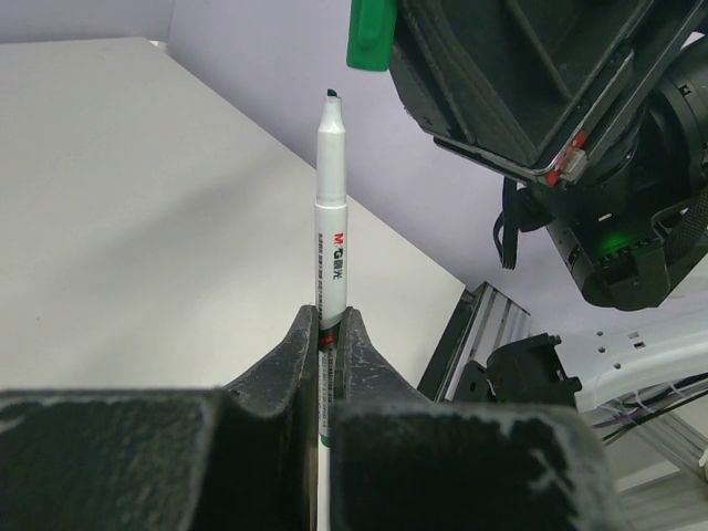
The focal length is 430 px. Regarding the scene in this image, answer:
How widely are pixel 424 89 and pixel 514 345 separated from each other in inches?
14.06

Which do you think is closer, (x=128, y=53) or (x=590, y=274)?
(x=590, y=274)

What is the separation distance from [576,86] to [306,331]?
0.374ft

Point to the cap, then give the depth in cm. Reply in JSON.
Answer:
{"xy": [371, 33], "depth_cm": 10.2}

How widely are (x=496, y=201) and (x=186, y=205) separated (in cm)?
43.7

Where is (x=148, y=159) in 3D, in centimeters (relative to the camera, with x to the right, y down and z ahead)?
(-26.2, -14.0, 55.3)

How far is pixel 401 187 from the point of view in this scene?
0.708 m

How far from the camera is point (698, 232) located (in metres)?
0.218

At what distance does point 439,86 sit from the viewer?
0.391 feet

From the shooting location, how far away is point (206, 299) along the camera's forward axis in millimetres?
454

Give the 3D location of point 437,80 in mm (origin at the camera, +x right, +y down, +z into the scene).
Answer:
(23, -51, 117)

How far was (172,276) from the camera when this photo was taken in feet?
1.487

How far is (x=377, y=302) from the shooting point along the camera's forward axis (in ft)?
1.889

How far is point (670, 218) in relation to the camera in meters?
0.229

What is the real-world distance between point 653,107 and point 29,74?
2.238ft

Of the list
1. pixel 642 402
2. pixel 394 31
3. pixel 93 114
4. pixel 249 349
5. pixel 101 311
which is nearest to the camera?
pixel 394 31

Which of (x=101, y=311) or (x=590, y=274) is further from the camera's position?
(x=101, y=311)

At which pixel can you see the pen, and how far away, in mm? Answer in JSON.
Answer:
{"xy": [332, 211], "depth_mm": 125}

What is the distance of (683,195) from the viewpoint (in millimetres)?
217
